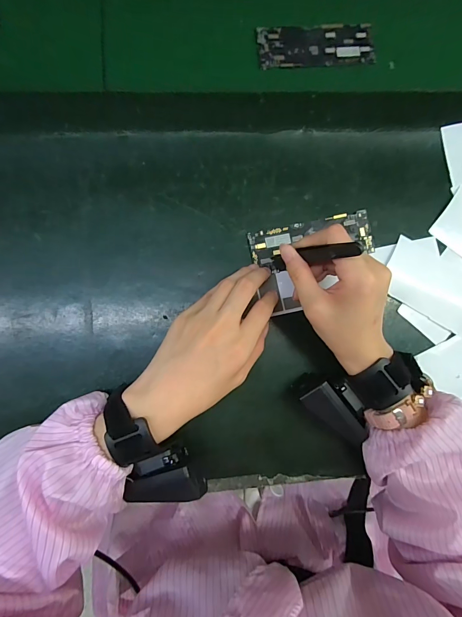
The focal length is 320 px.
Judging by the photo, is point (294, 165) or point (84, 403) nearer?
point (84, 403)

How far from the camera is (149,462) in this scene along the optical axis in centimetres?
26.5

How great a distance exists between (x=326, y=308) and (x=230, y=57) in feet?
0.92

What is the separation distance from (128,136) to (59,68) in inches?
3.78

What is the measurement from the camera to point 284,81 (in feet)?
1.09

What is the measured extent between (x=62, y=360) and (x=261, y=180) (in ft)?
0.86

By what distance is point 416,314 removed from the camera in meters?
0.33

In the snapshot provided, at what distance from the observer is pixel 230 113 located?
0.32 metres

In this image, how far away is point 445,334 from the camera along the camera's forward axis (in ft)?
1.10

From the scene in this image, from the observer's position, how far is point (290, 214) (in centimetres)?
32.8

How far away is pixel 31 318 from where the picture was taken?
0.30 metres

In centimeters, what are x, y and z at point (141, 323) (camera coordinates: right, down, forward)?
(-8.6, 1.4, 31.3)

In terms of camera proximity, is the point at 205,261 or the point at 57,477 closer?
the point at 57,477

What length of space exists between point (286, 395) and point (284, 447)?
0.05 metres

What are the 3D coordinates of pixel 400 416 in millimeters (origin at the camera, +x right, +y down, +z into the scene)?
(142, 91, 272)

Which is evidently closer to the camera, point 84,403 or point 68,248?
point 84,403

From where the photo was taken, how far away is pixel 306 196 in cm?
33.0

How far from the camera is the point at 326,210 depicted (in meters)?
0.33

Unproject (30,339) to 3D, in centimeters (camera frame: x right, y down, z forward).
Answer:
(-18.7, 2.9, 30.3)

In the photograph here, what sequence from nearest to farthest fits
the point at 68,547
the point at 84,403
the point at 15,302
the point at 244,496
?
the point at 68,547, the point at 84,403, the point at 15,302, the point at 244,496

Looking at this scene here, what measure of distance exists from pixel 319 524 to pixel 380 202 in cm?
37.4

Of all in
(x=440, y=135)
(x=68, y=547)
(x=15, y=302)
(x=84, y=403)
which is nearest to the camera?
(x=68, y=547)

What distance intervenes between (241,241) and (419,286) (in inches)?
7.46
